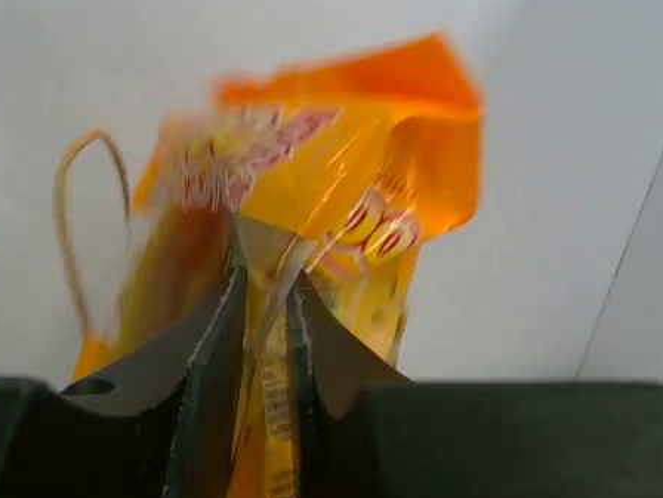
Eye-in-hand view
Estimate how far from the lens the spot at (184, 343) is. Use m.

~0.099 meters

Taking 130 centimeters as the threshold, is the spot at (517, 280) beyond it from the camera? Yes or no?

no

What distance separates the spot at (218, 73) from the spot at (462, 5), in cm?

~19.5 centimeters

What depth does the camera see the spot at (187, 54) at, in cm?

~36.7 centimeters

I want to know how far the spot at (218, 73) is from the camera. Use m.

~0.382 meters

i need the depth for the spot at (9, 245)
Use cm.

~37.5 centimeters

